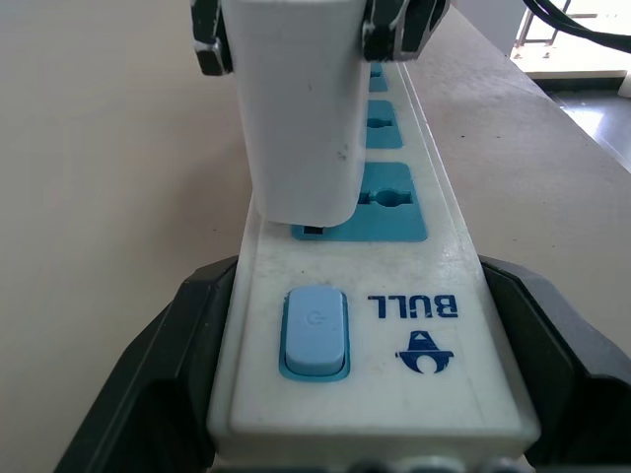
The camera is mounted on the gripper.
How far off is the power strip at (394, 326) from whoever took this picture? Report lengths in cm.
7.8cm
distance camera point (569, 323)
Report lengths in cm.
6.8cm
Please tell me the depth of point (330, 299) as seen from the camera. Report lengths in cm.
7.9cm
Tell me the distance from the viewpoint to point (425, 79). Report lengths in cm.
23.7cm
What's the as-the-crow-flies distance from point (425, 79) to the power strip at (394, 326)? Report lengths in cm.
20.3cm
